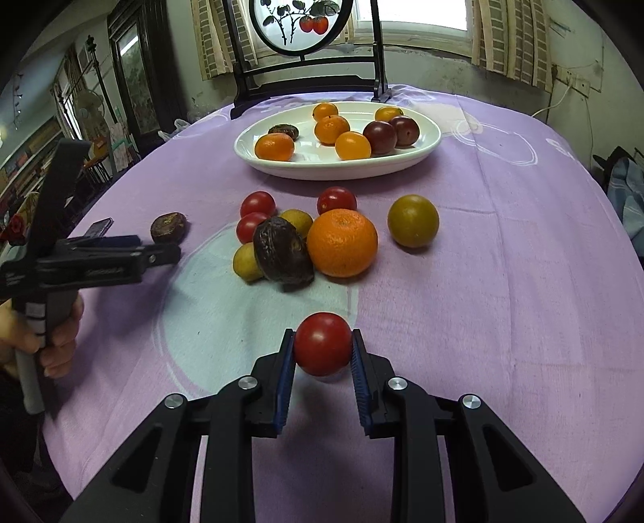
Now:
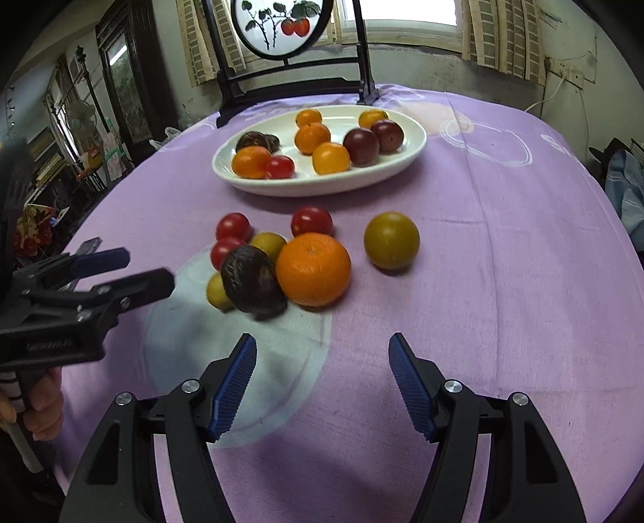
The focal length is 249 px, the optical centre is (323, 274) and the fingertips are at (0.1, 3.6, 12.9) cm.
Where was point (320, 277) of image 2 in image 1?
[353, 247]
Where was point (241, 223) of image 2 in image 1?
[266, 201]
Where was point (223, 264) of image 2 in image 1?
[256, 233]
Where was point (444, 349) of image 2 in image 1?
[464, 320]
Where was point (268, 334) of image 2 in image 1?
[296, 305]
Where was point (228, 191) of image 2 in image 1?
[249, 174]
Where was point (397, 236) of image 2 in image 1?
[420, 216]
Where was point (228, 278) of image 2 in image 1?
[261, 245]
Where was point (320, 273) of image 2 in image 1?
[352, 244]
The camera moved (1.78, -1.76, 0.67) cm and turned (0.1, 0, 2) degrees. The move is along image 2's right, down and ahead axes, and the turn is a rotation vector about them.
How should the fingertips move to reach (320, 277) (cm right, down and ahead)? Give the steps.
Same point in image 1: (353, 247)
Lens distortion: small
Without the rotation = (353, 247) rotated by (-0.1, 0, -2) degrees = (352, 246)
Disparity in x = 352 - 320 = 32 px
Pixels from centre = 352 - 323 = 29 px
Depth = (focal length * move right - pixels from centre * move ahead) / disparity = (249 * 1.78 - 29 * 0.67) / 32 = (443.22 - 19.43) / 32 = 423.79 / 32 = 13.2 cm
Right of the camera = (x - centre x) * depth / focal length = (320 - 323) * 13.2 / 249 = -0.2 cm
Down from the camera = (y - centre y) * depth / focal length = (277 - 274) * 13.2 / 249 = 0.2 cm
From the fingertips = (right, down, depth) - fingertips = (-0.2, 0.2, 13.2) - (0.1, 3.6, 12.9) = (-0.3, -3.4, 0.3) cm
If I closed now, would that point be between the fingertips? no
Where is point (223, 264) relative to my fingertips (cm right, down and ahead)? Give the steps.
Same point in image 1: (256, 233)
Lens distortion: too large to triangulate
Depth by eye ≈ 13.8 cm
Right of the camera ≈ -5.9 cm
Down from the camera ≈ -0.5 cm
From the fingertips = (right, down, depth) - fingertips = (-5.9, -0.5, 13.8) - (0.1, 3.6, 12.9) = (-6.0, -4.1, 0.9) cm
If I closed now, would that point be between the fingertips? no
